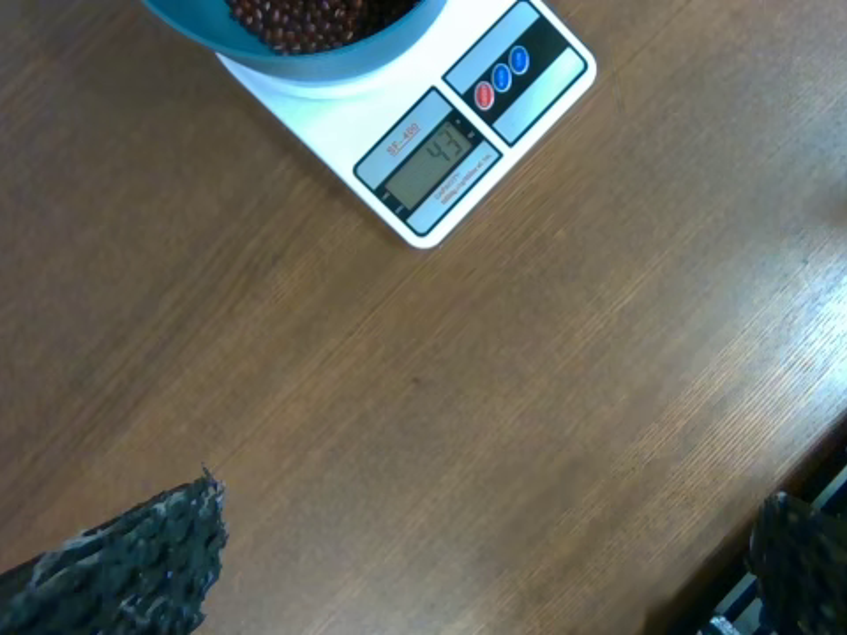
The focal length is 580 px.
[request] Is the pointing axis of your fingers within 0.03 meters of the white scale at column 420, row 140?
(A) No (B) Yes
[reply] (A)
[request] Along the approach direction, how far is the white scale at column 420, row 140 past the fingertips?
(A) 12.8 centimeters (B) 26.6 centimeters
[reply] (B)
